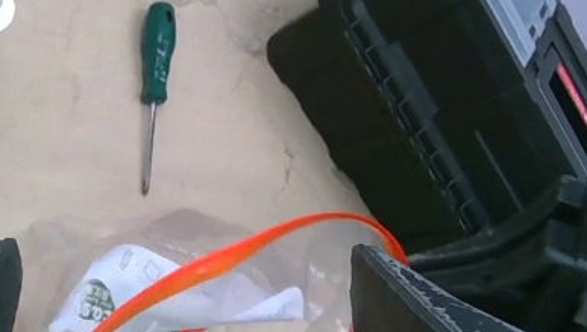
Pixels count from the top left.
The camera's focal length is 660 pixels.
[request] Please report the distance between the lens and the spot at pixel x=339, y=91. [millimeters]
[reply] Around 610 mm
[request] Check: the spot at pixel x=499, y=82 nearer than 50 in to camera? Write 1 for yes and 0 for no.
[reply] 1
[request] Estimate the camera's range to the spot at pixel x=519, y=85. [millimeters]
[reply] Around 543 mm
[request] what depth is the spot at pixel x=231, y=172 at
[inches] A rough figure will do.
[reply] Around 22 in
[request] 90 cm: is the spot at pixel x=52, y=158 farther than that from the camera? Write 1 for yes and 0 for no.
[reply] 0
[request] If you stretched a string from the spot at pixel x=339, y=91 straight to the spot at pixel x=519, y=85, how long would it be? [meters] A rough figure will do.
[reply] Around 0.15 m
